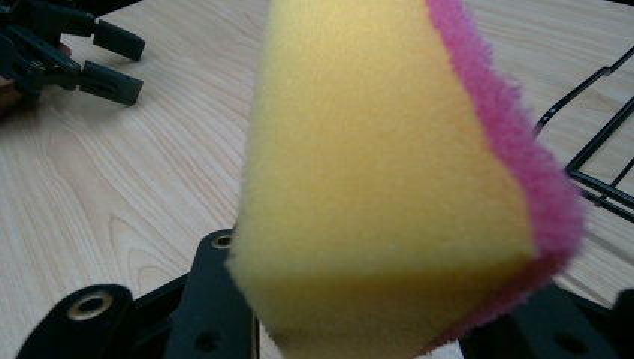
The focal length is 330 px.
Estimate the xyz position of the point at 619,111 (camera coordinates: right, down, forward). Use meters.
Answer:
(0.204, -0.046, 0.218)

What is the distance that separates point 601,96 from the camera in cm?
23.2

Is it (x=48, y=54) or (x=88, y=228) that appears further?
(x=48, y=54)

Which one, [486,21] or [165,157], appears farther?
[486,21]

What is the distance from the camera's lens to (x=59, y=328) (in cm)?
5.5

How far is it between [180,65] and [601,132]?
0.341m

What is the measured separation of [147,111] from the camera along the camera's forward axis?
26.7 centimetres

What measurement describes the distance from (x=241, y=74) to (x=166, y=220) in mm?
156

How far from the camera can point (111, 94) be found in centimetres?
25.6

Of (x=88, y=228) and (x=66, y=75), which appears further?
(x=66, y=75)

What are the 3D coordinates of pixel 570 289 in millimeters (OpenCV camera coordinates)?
(116, 50, 147)

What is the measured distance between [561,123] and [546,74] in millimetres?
59

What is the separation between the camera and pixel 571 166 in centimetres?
19.2

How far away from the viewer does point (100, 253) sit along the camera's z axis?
182 millimetres

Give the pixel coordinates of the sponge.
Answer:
[389,172]

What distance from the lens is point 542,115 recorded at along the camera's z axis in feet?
0.733

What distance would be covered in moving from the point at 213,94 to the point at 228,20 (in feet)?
0.475

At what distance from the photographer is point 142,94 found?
0.284 meters
